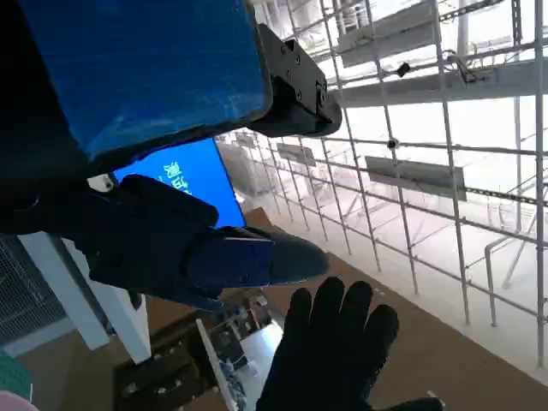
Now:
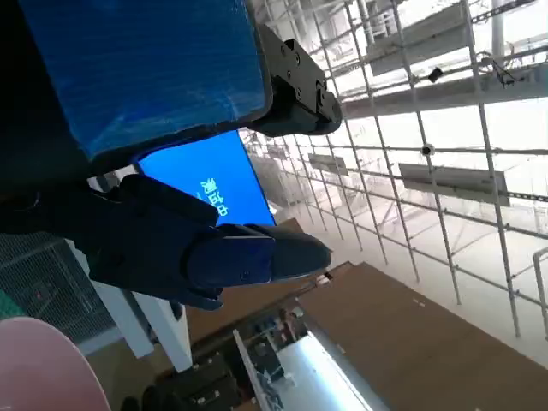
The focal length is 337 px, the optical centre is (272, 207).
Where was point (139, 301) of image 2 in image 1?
[95, 291]
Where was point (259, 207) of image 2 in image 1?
[226, 194]
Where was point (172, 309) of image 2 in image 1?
[131, 298]
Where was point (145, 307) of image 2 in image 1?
[100, 297]
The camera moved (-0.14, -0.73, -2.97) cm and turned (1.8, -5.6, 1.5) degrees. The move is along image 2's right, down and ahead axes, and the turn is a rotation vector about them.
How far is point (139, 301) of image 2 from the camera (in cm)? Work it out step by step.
Same point in image 1: (95, 291)
Lens distortion: small
With the camera's turn undone = (95, 291) rotated by (-1.8, 5.6, -1.5) degrees = (136, 302)
Disparity in x = 136 - 139 = -3 px, too small to triangulate
Depth by eye ≈ 96.7 cm
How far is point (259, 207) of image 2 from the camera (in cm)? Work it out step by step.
Same point in image 1: (226, 194)
Lens distortion: small
With the camera's turn undone = (226, 194) rotated by (-1.8, 5.6, -1.5) degrees = (259, 205)
Disparity in y = 205 - 207 = -2 px, too small to triangulate
Depth by eye ≈ 129.3 cm
